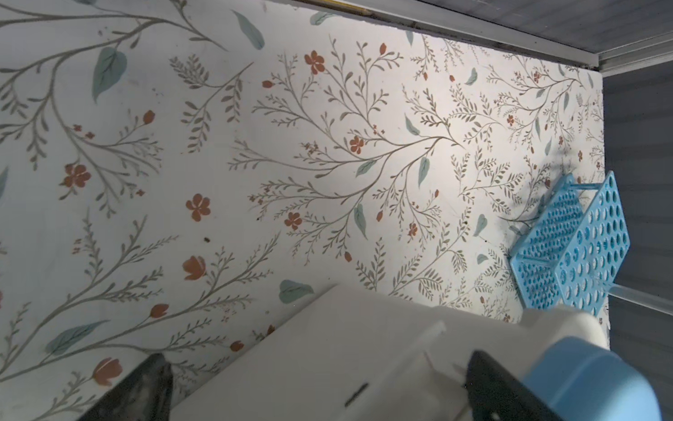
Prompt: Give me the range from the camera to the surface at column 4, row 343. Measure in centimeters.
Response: 15.6cm

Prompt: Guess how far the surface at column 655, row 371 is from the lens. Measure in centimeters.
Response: 64.7cm

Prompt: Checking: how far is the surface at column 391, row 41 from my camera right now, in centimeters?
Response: 29.8cm

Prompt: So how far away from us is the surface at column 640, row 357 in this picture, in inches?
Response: 26.1in

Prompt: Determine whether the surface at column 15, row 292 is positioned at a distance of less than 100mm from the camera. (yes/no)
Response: No

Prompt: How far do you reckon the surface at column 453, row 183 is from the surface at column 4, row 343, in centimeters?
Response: 38.6cm

